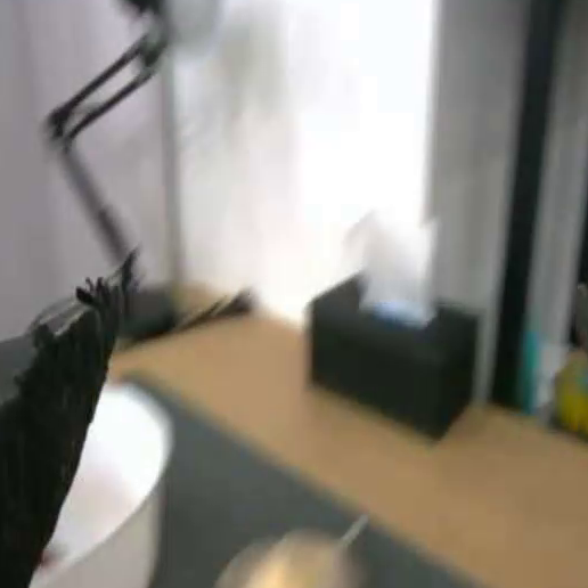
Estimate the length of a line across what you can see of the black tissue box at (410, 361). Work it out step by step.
Actual size ≈ 22.0 cm
Endpoints: (310, 331), (472, 381)
Apparent size = sqrt((472 - 310)^2 + (381 - 331)^2) = 170 px
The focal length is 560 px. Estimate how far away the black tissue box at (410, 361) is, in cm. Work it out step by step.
Distance from the camera = focal length * actual size / apparent size = 560 * 22.0 / 170 = 72.5 cm
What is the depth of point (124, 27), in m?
1.01
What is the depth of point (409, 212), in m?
0.78
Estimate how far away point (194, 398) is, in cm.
76.3
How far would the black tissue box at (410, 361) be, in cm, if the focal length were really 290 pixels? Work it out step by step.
Distance from the camera = focal length * actual size / apparent size = 290 * 22.0 / 170 = 37.5 cm
